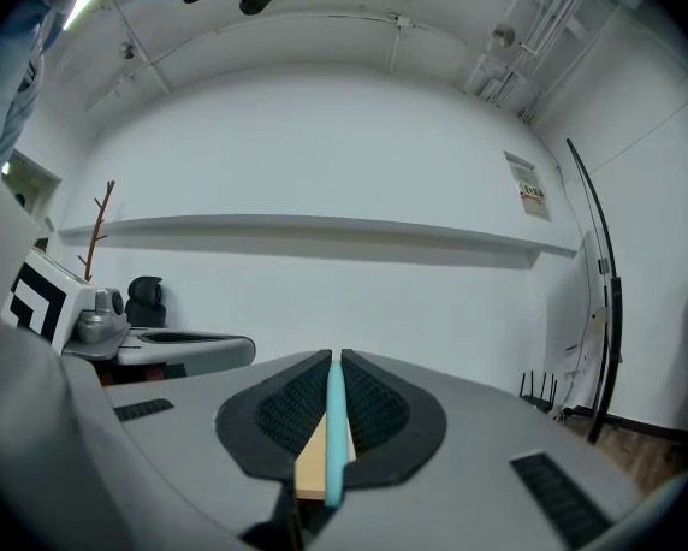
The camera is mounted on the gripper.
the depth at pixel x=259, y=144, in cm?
81 cm.

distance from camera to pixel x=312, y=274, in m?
0.91 m.

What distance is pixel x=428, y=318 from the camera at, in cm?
93 cm.

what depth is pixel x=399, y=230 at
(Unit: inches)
36 in.

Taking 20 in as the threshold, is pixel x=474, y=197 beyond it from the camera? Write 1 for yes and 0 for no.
1

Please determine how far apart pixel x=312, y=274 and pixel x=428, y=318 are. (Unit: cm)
66 cm.

